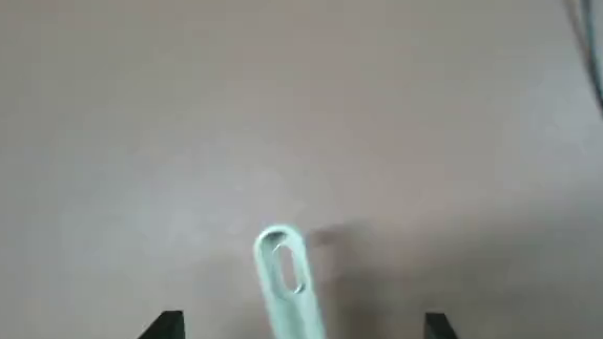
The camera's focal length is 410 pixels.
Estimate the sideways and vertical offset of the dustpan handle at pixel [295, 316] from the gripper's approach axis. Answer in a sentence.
It's 17 millimetres left and 59 millimetres down.
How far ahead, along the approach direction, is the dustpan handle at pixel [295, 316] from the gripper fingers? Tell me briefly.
Looks like 127 millimetres.
